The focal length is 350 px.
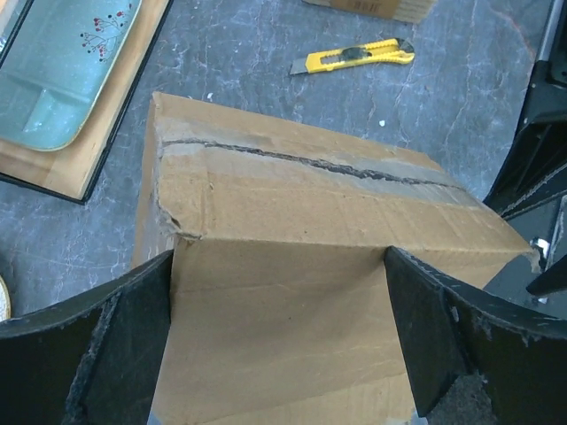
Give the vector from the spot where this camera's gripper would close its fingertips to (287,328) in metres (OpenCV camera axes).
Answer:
(0.001, 0.033, 0.006)

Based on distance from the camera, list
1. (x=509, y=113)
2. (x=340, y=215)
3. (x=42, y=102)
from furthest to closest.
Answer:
(x=509, y=113)
(x=42, y=102)
(x=340, y=215)

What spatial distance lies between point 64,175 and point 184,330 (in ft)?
1.094

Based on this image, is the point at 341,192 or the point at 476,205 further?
the point at 476,205

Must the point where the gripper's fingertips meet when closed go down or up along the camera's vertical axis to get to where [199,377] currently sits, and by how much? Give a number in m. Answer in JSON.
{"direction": "down", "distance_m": 0.056}

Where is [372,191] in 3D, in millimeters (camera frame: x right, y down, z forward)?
(42, -11, 175)

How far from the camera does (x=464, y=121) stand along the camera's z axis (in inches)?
15.89

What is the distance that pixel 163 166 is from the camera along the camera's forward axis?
0.128m

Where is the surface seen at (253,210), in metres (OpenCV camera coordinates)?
(-0.013, -0.001, 0.128)

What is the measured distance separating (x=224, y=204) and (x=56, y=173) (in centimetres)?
34.9

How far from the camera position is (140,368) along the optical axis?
10.7 cm

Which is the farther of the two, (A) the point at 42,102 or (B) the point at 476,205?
(A) the point at 42,102

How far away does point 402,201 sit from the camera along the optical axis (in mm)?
179

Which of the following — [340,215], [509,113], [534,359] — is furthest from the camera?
[509,113]

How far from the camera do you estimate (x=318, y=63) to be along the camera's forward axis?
15.96 inches

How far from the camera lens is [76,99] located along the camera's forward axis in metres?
0.373

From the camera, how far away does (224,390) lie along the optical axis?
0.172m

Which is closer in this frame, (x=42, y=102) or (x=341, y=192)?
(x=341, y=192)

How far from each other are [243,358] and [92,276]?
0.292 m

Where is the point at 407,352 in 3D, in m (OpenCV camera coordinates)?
(0.043, 0.050, 0.124)

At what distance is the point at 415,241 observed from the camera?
0.154 m

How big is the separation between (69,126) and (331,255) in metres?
0.355

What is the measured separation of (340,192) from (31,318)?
0.122 metres

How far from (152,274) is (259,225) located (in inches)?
1.56

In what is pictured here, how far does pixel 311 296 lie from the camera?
14.7 cm

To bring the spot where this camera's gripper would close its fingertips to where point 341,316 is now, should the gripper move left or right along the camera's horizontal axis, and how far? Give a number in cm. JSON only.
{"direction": "right", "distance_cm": 2.7}

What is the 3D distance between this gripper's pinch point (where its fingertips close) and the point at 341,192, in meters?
0.041
